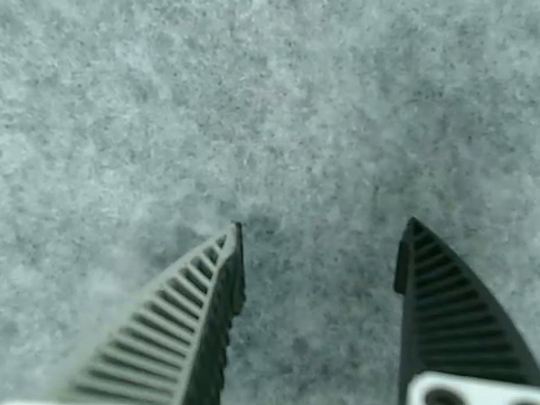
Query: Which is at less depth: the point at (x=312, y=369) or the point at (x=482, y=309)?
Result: The point at (x=482, y=309) is closest.
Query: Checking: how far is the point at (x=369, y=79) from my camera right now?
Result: 4.7 inches.
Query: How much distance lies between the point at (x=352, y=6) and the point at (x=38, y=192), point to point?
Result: roughly 3.2 inches
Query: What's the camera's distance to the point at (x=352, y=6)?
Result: 4.6 inches or so.
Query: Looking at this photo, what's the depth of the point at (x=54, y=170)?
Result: 4.4 inches or so.
